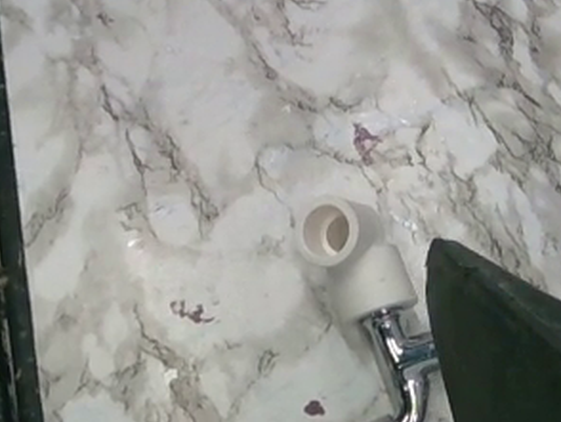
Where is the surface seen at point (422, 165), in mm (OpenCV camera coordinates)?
(77, -25, 412)

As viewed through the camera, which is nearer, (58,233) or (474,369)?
(474,369)

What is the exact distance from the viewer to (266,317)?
0.395 m

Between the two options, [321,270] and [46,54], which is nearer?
[321,270]

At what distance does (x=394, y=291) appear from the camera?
35.1 centimetres

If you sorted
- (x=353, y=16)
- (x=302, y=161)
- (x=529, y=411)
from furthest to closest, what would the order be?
(x=353, y=16), (x=302, y=161), (x=529, y=411)

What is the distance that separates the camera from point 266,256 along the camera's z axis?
1.339 feet

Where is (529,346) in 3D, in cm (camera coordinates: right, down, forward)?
(3.2, 1.7, 9.9)

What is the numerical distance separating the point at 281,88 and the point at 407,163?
3.55 inches

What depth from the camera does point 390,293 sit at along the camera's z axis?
1.150 feet

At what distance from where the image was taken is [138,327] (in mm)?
406

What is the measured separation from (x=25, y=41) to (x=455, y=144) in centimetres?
29.8

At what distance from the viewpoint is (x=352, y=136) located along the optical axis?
0.427 meters

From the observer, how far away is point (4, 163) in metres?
0.467

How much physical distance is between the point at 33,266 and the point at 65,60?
145mm

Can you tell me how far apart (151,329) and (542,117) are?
0.240 m

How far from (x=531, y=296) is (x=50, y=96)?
42.2 cm

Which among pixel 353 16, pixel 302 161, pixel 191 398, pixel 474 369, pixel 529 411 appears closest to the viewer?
pixel 529 411

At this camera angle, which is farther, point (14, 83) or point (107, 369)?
point (14, 83)

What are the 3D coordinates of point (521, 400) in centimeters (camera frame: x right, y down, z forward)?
(3.2, 2.5, 10.2)

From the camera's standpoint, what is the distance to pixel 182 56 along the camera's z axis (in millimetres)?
472

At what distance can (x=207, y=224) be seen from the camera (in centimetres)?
42.2

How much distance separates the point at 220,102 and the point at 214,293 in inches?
4.72
